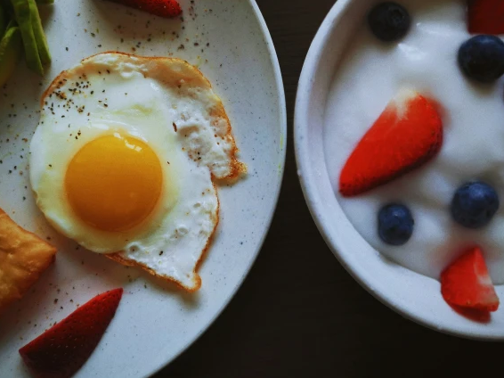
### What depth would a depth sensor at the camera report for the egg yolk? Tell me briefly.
Depth: 32.3 centimetres.

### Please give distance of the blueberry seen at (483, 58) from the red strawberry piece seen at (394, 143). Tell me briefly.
I'd say 4.1 centimetres.

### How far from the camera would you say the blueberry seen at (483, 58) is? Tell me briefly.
Around 28.7 centimetres.

